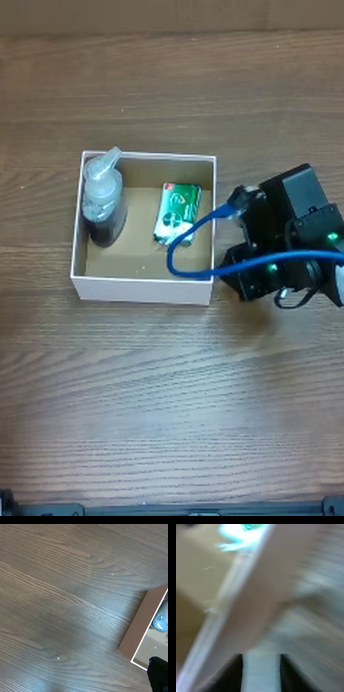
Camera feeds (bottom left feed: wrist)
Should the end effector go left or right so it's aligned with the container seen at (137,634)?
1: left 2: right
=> 2
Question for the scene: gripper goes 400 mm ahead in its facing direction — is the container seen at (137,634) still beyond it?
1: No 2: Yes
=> 1
